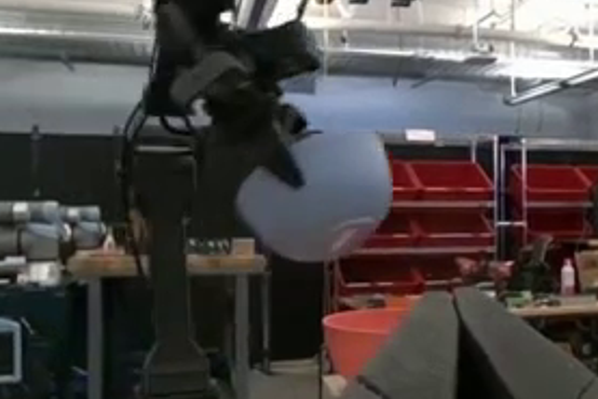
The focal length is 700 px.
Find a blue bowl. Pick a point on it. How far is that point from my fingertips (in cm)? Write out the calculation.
Where the fingertips would meet: pixel (446, 317), depth: about 10.9 cm
Blue bowl: pixel (316, 195), depth: about 60.8 cm
Forward = object depth - fingertip depth = 60.8 - 10.9 = 49.9 cm
Right of the fingertips: about -6.5 cm
Down from the fingertips: about -2.2 cm
Straight-line distance = sqrt(forward^2 + right^2 + down^2) = sqrt(49.9^2 + (-6.5)^2 + (-2.2)^2) = 50.4 cm
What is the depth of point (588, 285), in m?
3.647
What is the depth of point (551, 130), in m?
5.425
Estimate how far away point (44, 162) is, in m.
4.131
